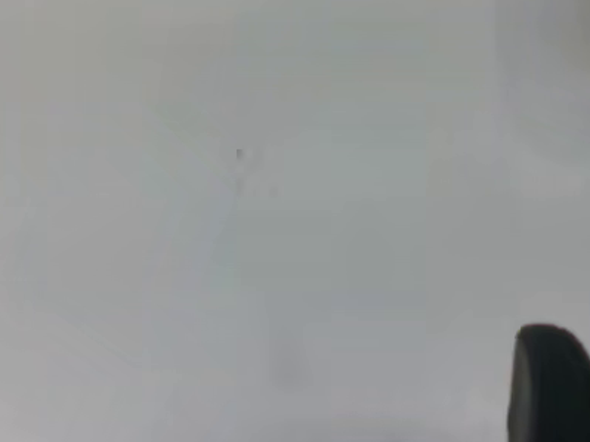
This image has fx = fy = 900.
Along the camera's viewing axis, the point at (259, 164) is 541 millimeters out.
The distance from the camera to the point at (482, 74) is 545 millimeters.
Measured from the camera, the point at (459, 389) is 499 millimeters away.
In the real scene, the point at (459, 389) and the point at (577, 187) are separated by 137 millimeters, point to point.
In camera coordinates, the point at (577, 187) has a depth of 523 millimeters.
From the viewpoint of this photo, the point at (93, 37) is 570 millimeters away.
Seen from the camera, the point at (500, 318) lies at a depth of 507 millimeters.
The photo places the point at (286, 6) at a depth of 567 millimeters.
